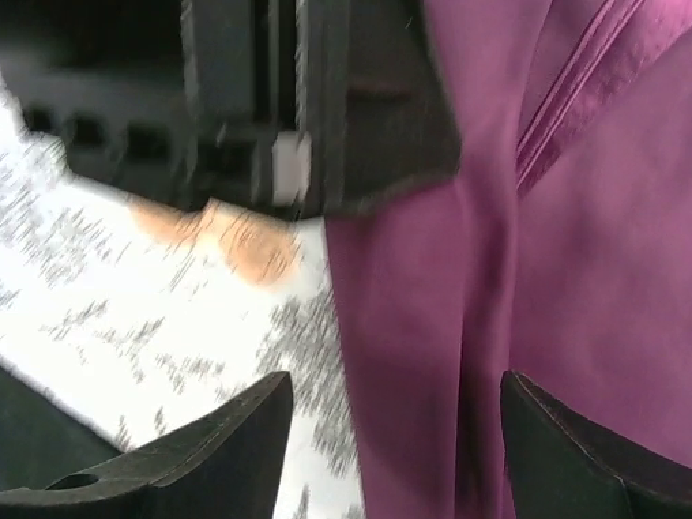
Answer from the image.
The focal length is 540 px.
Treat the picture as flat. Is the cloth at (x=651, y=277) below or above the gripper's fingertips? above
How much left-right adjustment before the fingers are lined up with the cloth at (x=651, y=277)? right: 83 millimeters
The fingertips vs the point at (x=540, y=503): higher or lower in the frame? higher
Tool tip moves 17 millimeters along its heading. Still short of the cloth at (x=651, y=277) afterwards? yep
